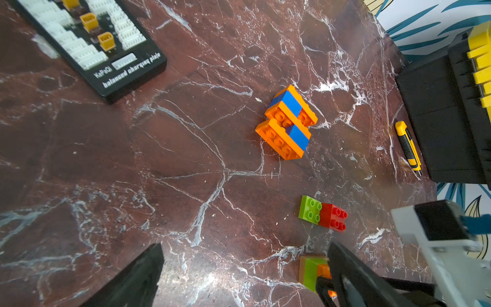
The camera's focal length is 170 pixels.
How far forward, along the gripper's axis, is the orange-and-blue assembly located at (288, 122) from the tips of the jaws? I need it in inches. 6.4 inches.
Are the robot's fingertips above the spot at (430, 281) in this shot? Yes.
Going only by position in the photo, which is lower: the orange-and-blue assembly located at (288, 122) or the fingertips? The fingertips.
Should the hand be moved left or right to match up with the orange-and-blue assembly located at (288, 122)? Right.
